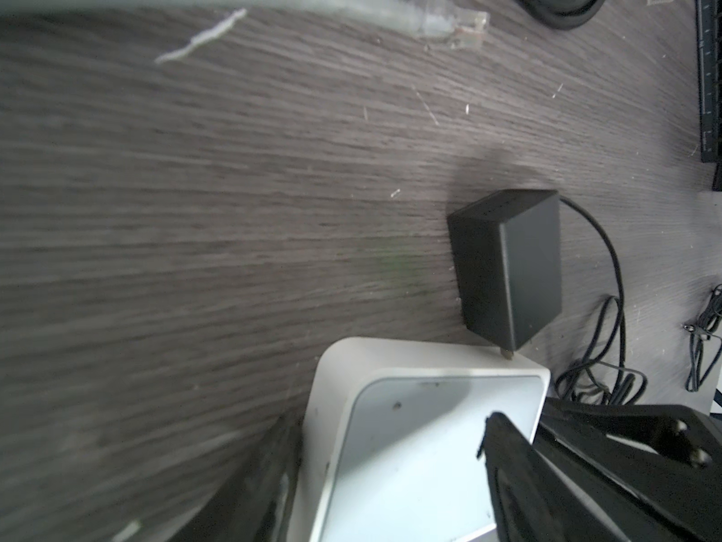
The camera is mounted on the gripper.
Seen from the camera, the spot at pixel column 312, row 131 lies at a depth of 8.6 cm.
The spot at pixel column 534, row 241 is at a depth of 10.1 cm.
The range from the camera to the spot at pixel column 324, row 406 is 9.2 cm.
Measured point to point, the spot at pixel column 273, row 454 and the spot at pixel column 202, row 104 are 8.1 cm apart.
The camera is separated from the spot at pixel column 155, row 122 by 7.1 cm.
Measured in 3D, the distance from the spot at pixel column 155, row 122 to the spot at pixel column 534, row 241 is 11.2 cm.
